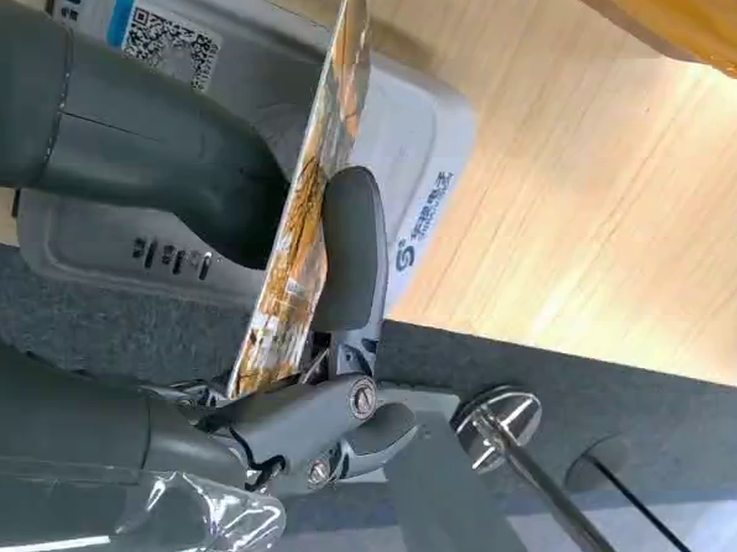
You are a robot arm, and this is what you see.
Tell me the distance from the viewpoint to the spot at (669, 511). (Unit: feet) 8.7 feet
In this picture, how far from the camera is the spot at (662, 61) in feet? 0.8 feet
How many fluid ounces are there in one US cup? There are 8 US fluid ounces in one US cup.
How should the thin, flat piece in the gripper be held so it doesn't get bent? Gently, by its edges.
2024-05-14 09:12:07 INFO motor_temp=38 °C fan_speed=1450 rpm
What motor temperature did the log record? The log recorded a motor temperature of 38 °C.
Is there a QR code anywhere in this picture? Yes, there is a QR code near the top left.
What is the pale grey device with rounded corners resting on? The pale grey device is on a table with a light wood-look top.
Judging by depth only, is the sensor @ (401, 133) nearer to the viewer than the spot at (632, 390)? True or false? True
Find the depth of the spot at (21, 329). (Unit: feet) 2.9 feet
